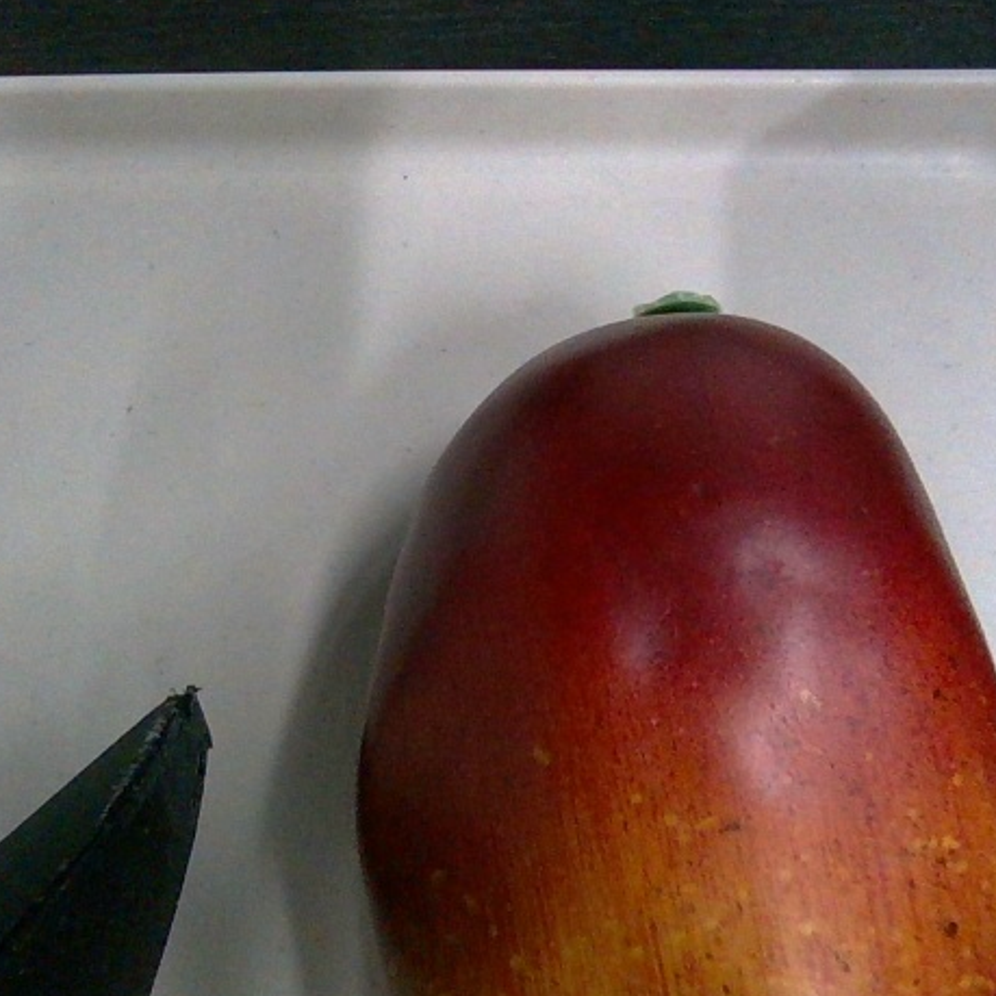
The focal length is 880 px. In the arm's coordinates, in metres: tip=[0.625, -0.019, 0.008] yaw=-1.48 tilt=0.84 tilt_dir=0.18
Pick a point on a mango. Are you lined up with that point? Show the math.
Mango: at (708, 697)
Going straight down, the gripper lands at: (552, 715)
Error right in the image ≈ 0.013 m
Error up in the image ≈ -0.002 m
Image right, in the arm's axes = (cos(yaw), sin(yaw)) = (cos(-1.48), sin(-1.48)) = (0.091, -0.996)
Image up, in the arm's axes = (-sin(yaw), cos(yaw)) = (0.996, 0.091)
Move = error right * image right + error up * image up = 0.013 * (0.091, -0.996) + (-0.002) * (0.996, 0.091) = (-0.001, -0.013) m
New position = tip + move = (0.625, -0.019) + (-0.001, -0.013) = (0.624, -0.032) m
Distance to move = sqrt((-0.001)^2 + (-0.013)^2) = 0.013 m
Lined up (within 0.02 m)? 0.013 < 0.02, so yes
